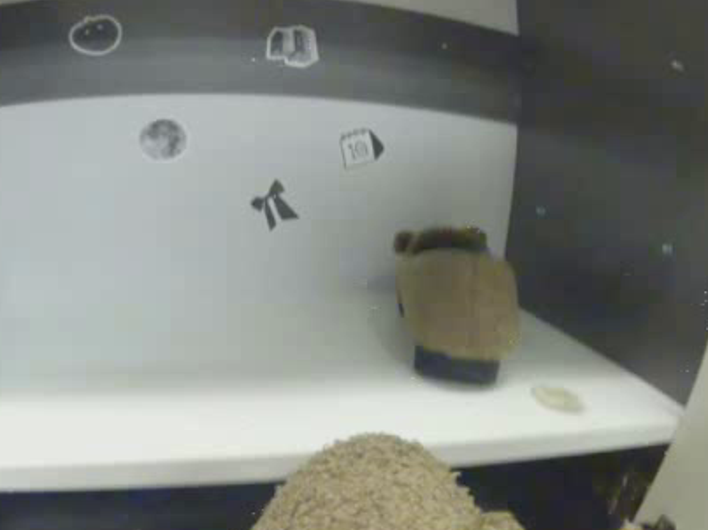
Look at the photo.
estimated depth of the white shelf seen at [158, 413]	27 cm
the spot at pixel [578, 60] depth estimate	47 cm
camera-to-spot at pixel [422, 397] distance	33 cm
the spot at pixel [57, 139] distance from lens	44 cm
Euclidean the white shelf seen at [158, 413]–the spot at pixel [643, 232]	38 cm
